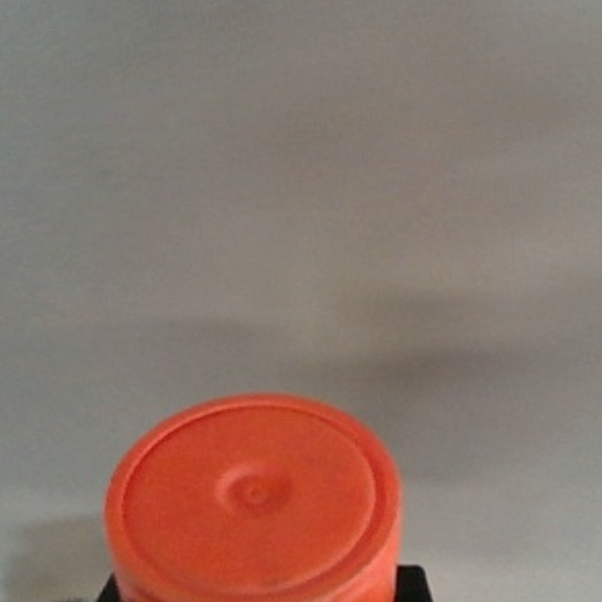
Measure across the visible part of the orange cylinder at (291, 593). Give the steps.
Real span ≈ 4.0 cm
Edge pixels: (122, 593), (393, 593)
Span in the image = 393 − 122 = 271 px
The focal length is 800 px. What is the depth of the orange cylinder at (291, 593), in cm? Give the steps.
Depth = focal length × real span ÷ span in the image = 800 × 4.0 ÷ 271 = 11.8 cm
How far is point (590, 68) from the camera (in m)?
0.14
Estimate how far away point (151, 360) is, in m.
0.18
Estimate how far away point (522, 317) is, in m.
0.17
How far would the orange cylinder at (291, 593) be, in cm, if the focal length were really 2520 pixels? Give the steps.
Depth = focal length × real span ÷ span in the image = 2520 × 4.0 ÷ 271 = 37.2 cm
